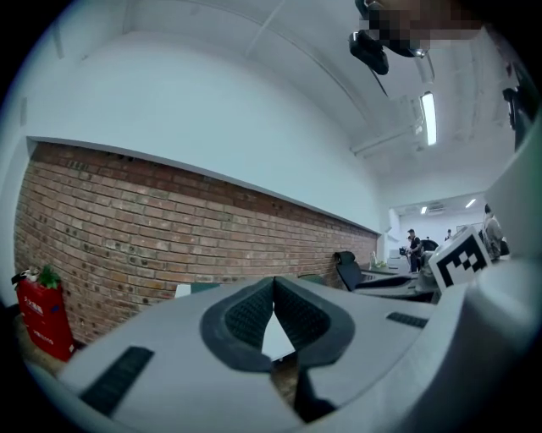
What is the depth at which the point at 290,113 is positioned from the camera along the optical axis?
1.12 metres

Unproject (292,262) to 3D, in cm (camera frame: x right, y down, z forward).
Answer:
(18.5, 40.7, 106.3)

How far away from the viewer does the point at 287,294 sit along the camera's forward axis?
0.293 ft

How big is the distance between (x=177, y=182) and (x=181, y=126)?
339mm

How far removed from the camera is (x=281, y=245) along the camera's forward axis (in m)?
1.02

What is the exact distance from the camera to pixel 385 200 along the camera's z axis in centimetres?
266.6

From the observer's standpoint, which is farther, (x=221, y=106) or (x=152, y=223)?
(x=221, y=106)

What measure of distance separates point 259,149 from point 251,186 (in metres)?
0.29

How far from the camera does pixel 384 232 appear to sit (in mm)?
2557

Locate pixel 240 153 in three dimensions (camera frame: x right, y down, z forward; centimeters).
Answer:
(-20.1, -40.4, 76.5)

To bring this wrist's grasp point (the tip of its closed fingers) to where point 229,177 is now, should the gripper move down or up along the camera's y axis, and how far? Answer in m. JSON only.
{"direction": "up", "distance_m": 0.283}

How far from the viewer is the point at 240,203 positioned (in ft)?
2.88

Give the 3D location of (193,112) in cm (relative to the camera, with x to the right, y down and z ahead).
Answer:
(-49.7, -66.7, 60.7)

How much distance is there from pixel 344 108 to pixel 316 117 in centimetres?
62.0

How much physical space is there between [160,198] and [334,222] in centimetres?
169.1

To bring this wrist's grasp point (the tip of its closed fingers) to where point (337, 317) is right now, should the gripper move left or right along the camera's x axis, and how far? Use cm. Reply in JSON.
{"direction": "right", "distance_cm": 2.5}

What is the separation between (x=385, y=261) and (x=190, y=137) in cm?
411.9

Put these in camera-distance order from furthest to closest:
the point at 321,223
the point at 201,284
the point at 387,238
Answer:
the point at 387,238
the point at 321,223
the point at 201,284

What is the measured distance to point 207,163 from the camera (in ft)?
2.11

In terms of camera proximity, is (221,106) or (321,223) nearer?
(221,106)

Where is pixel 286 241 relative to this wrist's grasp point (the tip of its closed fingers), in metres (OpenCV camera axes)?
(0.121, 0.162, 0.945)

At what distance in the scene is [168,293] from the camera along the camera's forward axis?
1.809 feet

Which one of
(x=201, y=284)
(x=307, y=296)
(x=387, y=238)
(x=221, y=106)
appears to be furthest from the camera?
(x=387, y=238)

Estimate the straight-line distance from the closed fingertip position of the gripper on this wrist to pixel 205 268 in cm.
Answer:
76.3

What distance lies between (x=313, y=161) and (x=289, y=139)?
337 mm

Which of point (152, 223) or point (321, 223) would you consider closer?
point (152, 223)

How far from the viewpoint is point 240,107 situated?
2.637 feet
